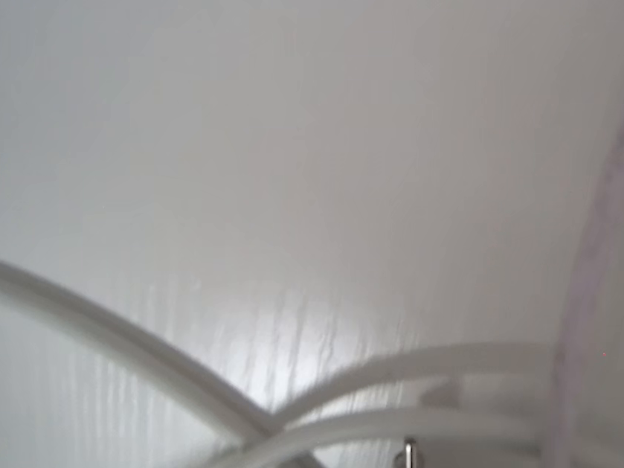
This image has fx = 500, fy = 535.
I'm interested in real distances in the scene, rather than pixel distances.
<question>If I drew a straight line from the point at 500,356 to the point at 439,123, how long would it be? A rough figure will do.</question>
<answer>My estimate is 4 cm.</answer>
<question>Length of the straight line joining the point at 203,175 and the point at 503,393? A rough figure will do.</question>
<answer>6 cm or so.</answer>
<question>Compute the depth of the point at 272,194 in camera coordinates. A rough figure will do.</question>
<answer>Approximately 9 cm.</answer>
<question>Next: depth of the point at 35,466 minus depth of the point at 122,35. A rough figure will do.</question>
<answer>The point at 35,466 is farther by 3 cm.</answer>
